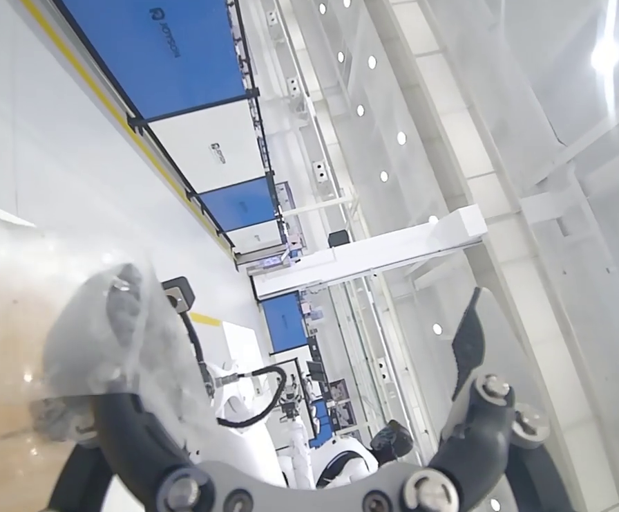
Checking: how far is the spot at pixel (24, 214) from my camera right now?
Measured from the camera, the spot at pixel (24, 214) is 140 centimeters away.
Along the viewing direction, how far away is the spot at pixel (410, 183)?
The estimated depth of the spot at pixel (410, 183) from the camera is 713 centimeters.
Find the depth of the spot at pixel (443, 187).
The camera is separated from the spot at pixel (443, 187) by 683 centimeters.
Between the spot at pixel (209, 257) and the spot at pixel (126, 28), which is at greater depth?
In terms of distance to the camera, between the spot at pixel (209, 257) and the spot at pixel (126, 28) the larger belongs to the spot at pixel (209, 257).
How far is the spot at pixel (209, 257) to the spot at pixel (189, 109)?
Going straight from the spot at pixel (209, 257) to the spot at pixel (189, 109) covers 211 centimeters.
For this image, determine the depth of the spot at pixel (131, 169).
The estimated depth of the spot at pixel (131, 169) from the camera is 269 centimeters.
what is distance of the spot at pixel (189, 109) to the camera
The camera is separated from the spot at pixel (189, 109) by 298 centimeters.
